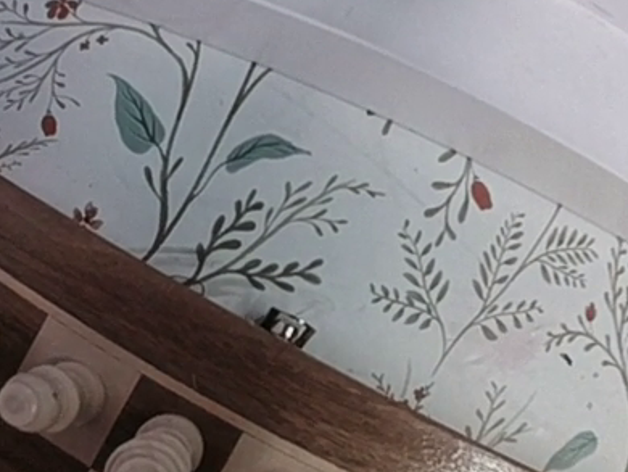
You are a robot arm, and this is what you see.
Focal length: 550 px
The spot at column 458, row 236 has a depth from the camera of 18cm.
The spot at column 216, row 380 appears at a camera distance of 14cm.
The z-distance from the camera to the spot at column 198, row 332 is 14cm.
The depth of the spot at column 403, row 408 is 14cm.
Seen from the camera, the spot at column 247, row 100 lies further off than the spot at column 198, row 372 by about 4cm.
